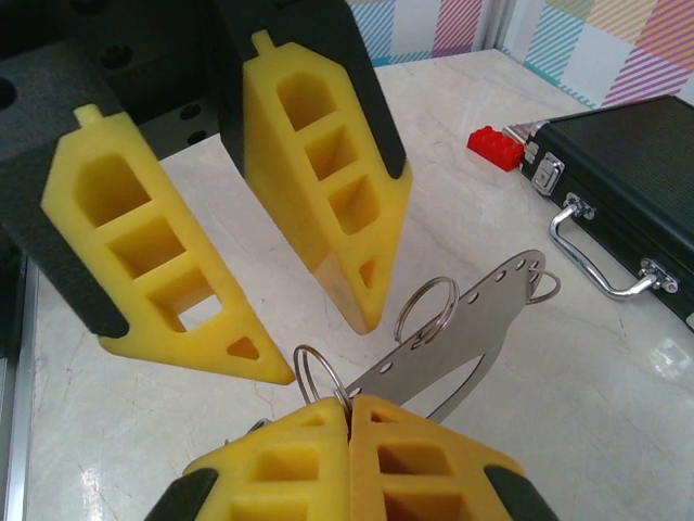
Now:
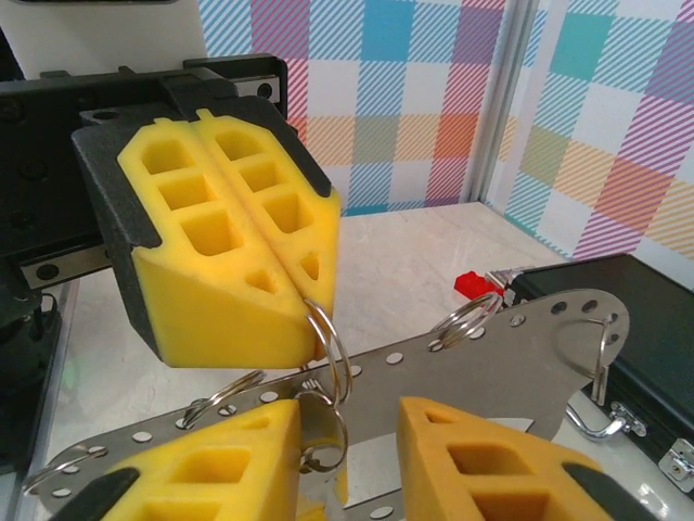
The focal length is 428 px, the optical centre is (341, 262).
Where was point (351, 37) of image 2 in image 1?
out of view
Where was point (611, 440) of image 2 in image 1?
[636, 298]
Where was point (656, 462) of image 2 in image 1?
[683, 318]
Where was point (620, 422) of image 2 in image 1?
[649, 280]
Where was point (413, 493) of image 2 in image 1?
on the gripper
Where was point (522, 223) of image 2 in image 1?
[544, 71]
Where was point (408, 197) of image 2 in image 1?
[413, 46]
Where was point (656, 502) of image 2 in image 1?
[677, 354]
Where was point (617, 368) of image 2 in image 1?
[653, 222]
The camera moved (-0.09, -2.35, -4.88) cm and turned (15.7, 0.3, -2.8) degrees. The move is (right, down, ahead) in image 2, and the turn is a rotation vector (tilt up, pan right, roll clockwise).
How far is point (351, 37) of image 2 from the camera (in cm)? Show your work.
In image 1: out of view, so can't triangulate
Depth by eye ≈ 65.9 cm
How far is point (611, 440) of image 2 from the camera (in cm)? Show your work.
In image 1: (636, 298)
Lens distortion: small
Without the rotation = (636, 298) rotated by (-15.7, -0.3, 2.8) degrees = (648, 437)
Parallax in x = 648 − 611 = 37 px
Pixels from centre = 648 − 341 = 307 px
Depth = (focal length × move right − pixels from centre × move ahead) / parallax = (428 × (-0.09) − 307 × (-4.88)) / 37 = (-38.52 − (-1498.16)) / 37 = 1459.64 / 37 = 39.4 cm
